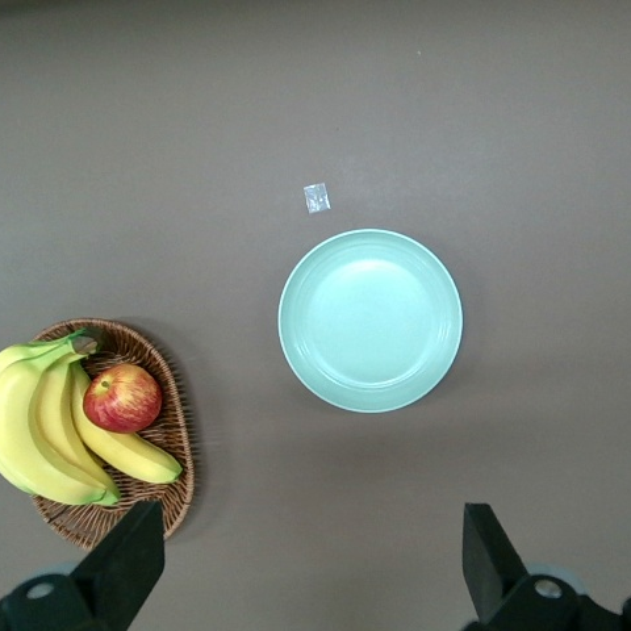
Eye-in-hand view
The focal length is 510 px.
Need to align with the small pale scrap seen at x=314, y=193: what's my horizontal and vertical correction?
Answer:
26 mm to the left; 167 mm up
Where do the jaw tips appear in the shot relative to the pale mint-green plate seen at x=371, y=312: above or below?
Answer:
below
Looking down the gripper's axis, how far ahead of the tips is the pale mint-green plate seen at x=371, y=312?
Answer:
405 mm
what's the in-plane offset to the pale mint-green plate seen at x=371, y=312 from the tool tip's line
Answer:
36 mm to the right; 37 mm up
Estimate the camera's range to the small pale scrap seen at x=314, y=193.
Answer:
562 mm
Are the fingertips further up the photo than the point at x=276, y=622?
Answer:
yes
